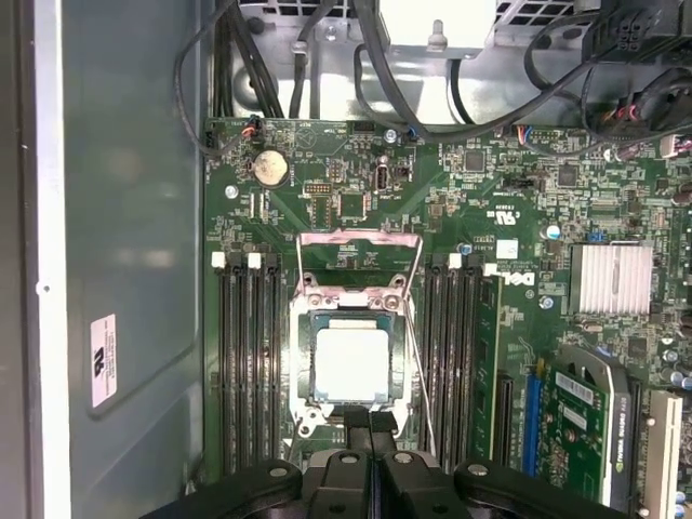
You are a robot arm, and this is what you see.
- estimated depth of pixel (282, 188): 10.3 inches
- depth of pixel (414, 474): 4.1 inches
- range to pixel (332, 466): 4.3 inches
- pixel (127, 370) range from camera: 6.8 inches
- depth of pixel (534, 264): 10.6 inches
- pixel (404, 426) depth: 10.8 inches
